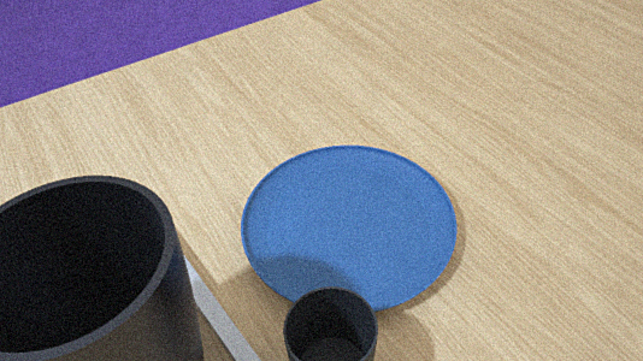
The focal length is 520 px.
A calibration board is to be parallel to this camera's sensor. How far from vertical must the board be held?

46 degrees

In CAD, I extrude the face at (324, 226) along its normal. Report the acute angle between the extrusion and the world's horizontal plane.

90 degrees

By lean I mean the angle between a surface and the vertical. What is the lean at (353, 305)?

1 degree

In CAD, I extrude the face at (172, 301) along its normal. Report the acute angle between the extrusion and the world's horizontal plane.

3 degrees

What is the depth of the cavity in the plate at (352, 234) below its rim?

0.9cm

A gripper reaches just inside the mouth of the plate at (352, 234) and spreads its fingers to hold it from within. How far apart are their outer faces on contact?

14.8cm

